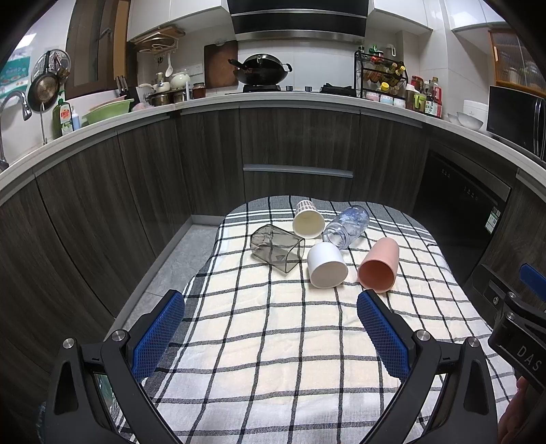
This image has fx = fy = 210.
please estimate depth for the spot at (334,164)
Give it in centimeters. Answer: 99.8 cm
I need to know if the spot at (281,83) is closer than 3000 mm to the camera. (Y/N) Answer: Y
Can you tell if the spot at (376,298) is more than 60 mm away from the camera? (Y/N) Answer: Y
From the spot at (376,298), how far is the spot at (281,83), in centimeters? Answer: 157.4 cm
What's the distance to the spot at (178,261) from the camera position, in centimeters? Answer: 109.7 cm
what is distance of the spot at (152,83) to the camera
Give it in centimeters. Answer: 115.5 cm
